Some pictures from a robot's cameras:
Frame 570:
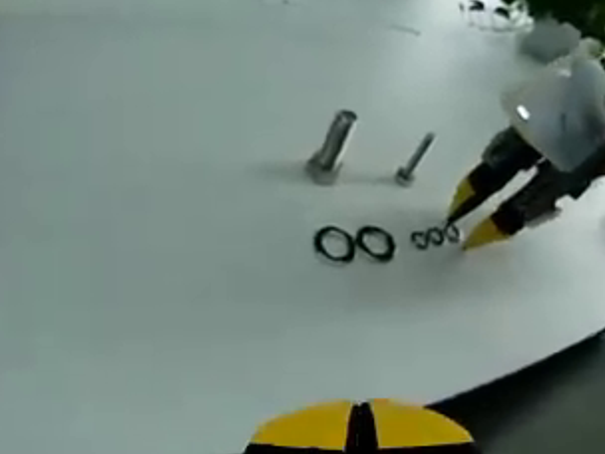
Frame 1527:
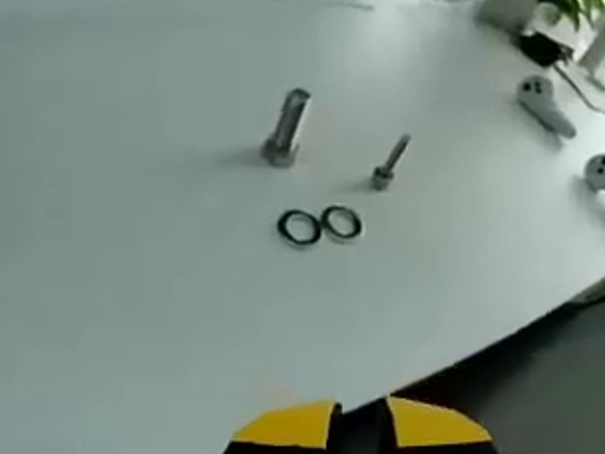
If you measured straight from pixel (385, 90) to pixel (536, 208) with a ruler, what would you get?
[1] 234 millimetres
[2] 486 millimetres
1

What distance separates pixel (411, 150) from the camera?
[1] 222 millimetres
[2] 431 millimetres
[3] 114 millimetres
2

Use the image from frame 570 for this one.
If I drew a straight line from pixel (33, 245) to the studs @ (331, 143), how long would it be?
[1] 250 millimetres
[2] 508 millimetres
1

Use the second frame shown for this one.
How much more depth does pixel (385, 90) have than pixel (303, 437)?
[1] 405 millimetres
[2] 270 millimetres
1

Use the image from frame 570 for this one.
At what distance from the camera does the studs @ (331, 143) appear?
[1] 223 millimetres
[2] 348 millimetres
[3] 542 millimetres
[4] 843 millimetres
2

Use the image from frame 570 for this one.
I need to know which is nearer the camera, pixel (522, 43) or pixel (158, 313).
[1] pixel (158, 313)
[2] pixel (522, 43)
1

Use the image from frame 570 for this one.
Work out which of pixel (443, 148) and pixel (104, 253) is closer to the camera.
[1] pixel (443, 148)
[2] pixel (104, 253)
2

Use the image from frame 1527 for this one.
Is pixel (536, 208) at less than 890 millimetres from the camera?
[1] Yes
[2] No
1

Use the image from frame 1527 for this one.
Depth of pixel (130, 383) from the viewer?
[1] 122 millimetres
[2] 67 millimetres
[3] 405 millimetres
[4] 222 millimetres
4

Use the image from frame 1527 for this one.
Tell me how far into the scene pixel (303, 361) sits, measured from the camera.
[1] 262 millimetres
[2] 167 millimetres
1

